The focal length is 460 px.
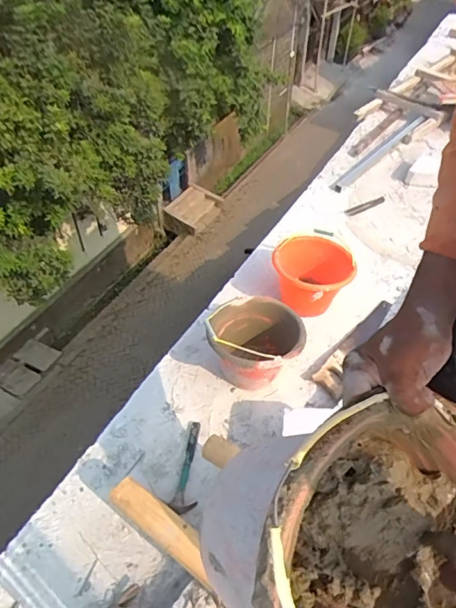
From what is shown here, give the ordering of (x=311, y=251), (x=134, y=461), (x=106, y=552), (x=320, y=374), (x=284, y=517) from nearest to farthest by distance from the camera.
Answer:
(x=284, y=517)
(x=106, y=552)
(x=134, y=461)
(x=320, y=374)
(x=311, y=251)

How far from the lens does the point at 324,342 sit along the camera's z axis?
1568 mm

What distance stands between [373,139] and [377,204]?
1.981 ft

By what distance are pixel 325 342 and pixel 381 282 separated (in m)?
0.419

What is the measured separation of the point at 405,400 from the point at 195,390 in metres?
1.140

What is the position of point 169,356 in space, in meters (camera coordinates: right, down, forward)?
(-0.189, 0.174, 1.506)

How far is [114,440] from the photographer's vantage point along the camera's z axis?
4.291 ft

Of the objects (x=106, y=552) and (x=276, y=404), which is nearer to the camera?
(x=106, y=552)

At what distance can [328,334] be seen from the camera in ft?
5.230

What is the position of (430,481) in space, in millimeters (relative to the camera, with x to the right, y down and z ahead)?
(199, 175, 432)

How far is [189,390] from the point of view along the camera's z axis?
4.696 feet

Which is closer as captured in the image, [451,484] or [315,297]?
[451,484]

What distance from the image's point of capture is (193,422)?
133.9 cm

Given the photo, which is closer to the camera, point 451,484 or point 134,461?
point 451,484

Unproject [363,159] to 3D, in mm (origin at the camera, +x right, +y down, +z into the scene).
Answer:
(698, -737, 2397)

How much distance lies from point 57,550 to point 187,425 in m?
0.448

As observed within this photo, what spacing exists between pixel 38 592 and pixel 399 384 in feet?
3.596

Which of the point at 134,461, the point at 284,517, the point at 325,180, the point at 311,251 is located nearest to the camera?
the point at 284,517

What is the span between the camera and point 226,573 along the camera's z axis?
37.3 cm

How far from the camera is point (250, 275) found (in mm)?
1754

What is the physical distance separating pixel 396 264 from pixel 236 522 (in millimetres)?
1675

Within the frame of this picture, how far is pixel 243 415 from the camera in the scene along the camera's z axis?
1.366 metres

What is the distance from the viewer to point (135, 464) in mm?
1250
